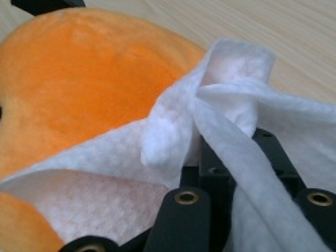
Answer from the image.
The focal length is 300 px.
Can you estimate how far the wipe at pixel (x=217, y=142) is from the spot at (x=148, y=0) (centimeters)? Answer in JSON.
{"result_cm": 27.2}
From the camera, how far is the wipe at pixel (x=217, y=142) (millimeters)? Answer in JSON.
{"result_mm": 87}
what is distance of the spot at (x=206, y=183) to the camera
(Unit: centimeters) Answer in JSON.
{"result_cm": 7.8}
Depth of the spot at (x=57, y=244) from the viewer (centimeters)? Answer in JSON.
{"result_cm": 9.4}
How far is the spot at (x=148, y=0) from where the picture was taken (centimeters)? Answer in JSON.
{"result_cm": 31.8}
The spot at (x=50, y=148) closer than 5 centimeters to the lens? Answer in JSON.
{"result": false}
